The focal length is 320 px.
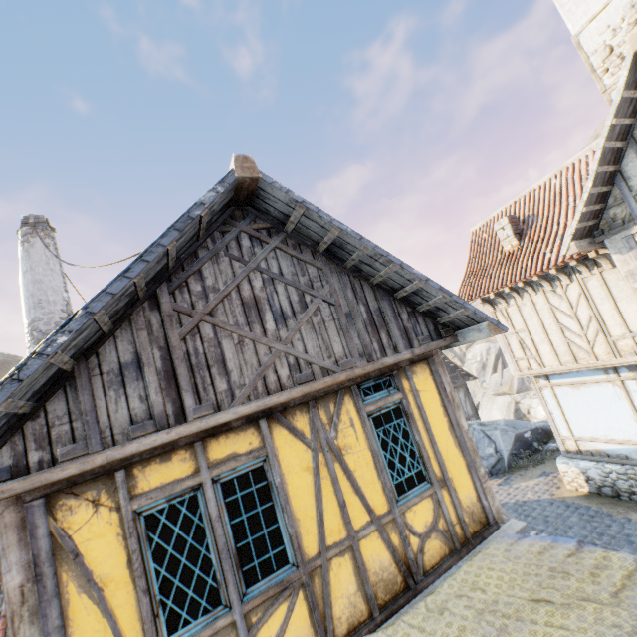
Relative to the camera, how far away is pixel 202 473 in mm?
3617

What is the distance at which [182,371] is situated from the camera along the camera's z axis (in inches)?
142

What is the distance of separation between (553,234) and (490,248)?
2590 mm

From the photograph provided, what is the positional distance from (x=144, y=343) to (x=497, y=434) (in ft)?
51.4

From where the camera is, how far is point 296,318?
4.41 meters

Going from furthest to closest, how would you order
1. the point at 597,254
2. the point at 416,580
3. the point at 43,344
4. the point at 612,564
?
the point at 597,254 > the point at 416,580 > the point at 612,564 > the point at 43,344

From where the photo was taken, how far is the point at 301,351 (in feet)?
14.1

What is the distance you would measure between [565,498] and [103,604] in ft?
41.8

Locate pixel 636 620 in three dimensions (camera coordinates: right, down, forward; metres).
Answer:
(2.89, 2.75, 2.90)

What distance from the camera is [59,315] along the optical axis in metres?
7.66

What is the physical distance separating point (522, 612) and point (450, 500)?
1.55 m

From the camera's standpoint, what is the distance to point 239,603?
134 inches

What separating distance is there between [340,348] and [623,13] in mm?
10753

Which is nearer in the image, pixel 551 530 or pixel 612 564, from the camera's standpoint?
pixel 612 564

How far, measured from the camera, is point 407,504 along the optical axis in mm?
4520

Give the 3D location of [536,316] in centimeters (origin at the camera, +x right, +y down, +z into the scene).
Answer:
(685, -8, 998)

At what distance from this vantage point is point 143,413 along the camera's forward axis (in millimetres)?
3371

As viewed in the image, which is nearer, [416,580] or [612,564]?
[612,564]

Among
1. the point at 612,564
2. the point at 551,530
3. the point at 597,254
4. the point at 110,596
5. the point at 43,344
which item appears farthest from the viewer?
the point at 551,530

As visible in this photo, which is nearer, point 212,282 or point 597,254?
point 212,282

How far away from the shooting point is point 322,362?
4.35 metres

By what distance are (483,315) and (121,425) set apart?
5.04 meters

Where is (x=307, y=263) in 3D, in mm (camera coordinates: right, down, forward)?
(-170, -822, 4742)
